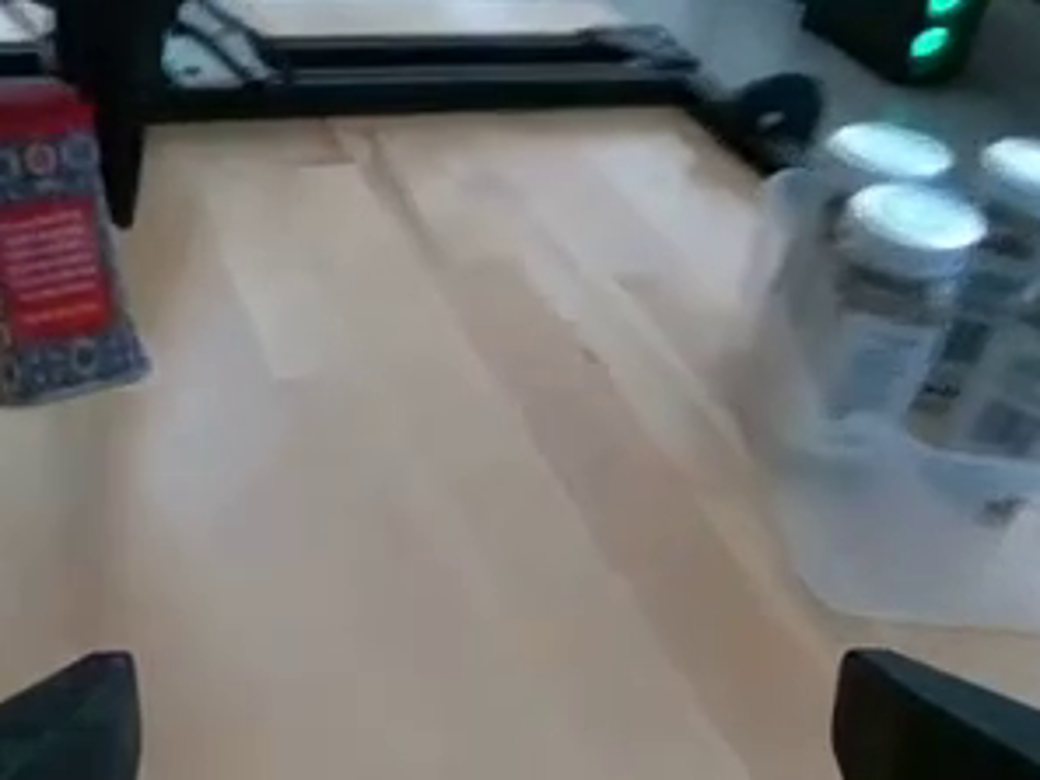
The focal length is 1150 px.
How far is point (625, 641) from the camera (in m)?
0.389
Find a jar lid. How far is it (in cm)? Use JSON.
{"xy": [912, 236], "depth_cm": 39.6}
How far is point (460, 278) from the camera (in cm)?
55.1
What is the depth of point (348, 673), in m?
0.365
